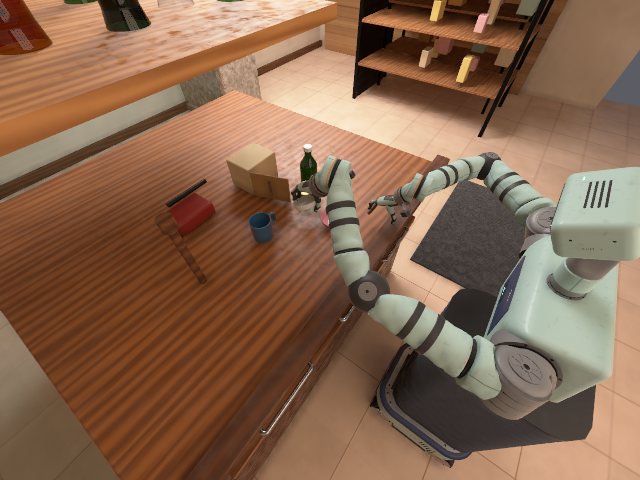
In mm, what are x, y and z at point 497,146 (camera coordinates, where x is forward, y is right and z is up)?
(3103, 1978, 1042)

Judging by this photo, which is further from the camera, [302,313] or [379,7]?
[379,7]

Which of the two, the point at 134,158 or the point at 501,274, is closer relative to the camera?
the point at 134,158

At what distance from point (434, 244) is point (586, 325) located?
5.698ft

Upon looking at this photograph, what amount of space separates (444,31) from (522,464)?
11.723 ft

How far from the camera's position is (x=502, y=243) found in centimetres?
221.2

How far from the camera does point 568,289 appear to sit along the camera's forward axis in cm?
55.2

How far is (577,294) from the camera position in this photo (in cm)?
55.3

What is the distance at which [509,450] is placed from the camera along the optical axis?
140.3 centimetres

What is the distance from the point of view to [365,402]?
1.54 meters

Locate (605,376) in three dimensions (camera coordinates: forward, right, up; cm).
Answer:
(47.3, 48.5, -23.2)

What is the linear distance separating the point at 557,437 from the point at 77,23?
160.2 cm

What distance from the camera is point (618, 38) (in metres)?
3.13

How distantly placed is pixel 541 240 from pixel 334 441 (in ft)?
4.45

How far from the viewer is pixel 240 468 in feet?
2.80

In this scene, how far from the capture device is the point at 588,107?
3.63 meters

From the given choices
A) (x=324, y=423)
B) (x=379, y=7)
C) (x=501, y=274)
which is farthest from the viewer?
(x=379, y=7)

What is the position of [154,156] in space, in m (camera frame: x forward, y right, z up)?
(1.373, -0.816, 0.412)

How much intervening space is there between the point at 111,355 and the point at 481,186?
9.662 feet

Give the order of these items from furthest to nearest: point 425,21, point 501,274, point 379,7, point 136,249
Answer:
point 379,7 > point 425,21 > point 501,274 > point 136,249

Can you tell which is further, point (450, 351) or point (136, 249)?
point (136, 249)

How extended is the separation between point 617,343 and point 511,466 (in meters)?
1.09

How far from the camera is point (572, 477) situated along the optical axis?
1.34 m
